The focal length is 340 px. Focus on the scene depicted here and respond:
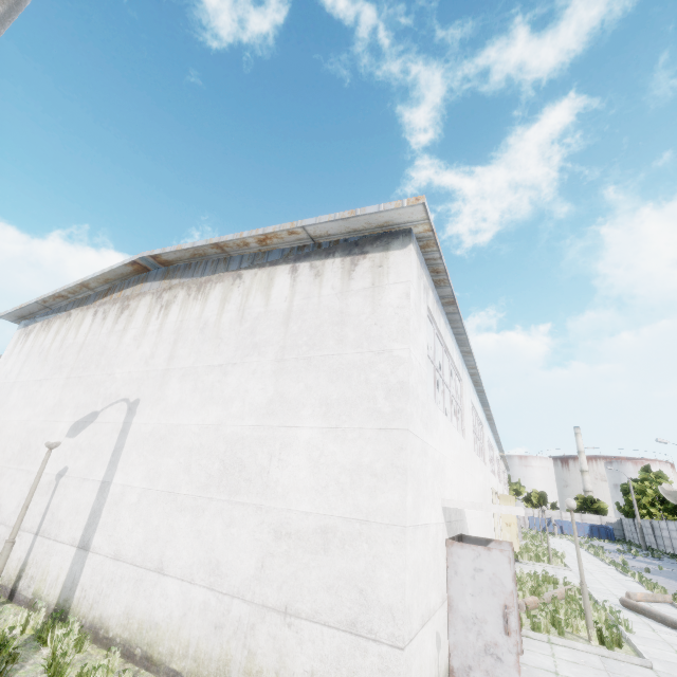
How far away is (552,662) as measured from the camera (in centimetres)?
752

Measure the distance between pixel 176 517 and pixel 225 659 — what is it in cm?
244

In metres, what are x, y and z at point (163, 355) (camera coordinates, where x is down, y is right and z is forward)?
(0.45, -4.54, 8.78)

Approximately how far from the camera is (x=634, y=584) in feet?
60.5

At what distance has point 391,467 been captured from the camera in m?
5.12

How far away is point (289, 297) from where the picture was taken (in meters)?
7.61

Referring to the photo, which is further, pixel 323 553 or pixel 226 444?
pixel 226 444

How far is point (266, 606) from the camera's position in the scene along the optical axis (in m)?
5.08

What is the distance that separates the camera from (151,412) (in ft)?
26.5

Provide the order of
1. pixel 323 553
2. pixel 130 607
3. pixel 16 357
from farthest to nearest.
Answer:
pixel 16 357, pixel 130 607, pixel 323 553

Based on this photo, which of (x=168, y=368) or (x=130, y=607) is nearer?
(x=130, y=607)

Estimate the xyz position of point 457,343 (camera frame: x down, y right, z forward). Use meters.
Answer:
(0.16, 4.08, 11.61)

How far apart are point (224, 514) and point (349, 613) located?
8.83ft

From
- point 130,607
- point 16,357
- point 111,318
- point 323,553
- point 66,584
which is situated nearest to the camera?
point 323,553

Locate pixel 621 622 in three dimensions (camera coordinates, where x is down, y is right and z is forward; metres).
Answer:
(8.65, 8.62, 10.31)

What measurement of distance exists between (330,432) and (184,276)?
22.7 feet

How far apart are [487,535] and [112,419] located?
15.0m

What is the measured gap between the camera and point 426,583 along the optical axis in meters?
5.39

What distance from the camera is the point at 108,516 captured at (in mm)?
7277

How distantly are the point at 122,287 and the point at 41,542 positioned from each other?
24.1 feet

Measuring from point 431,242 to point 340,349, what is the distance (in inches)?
121

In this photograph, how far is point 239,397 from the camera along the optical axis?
7.04 m
